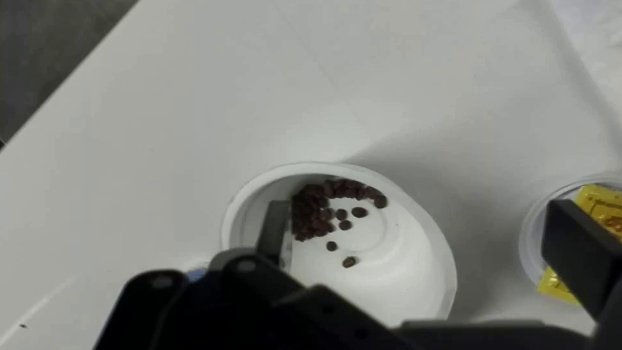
Distance, the surface at [430, 118] to the surface at [259, 90] in millimeters? Answer in JSON. -> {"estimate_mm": 113}
Distance of the surface at [510, 170] relative to the surface at [9, 64] in millimeters? Answer in JSON. -> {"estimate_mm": 2010}
From where the camera is, is the surface at [265, 114] the more distant one compared to the surface at [9, 64]? Answer in JSON. -> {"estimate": false}
How far from the camera would you say the surface at [510, 170] is in millimeters? Answer in JSON. -> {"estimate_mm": 283}
I need to know if the surface at [259, 90] is closer than 700 mm to the camera. Answer in JSON. -> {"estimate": true}
depth from camera for the surface at [430, 118]
I need it in millimeters. Answer in JSON. -> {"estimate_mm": 283}
How long would a straight line from the surface at [406, 285] to the surface at [24, 201] be in millimeters? Answer in JSON. -> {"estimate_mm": 356}
Give me the range from the camera to the surface at [24, 201]. I need it in millimeters. Answer in JSON. -> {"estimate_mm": 455}
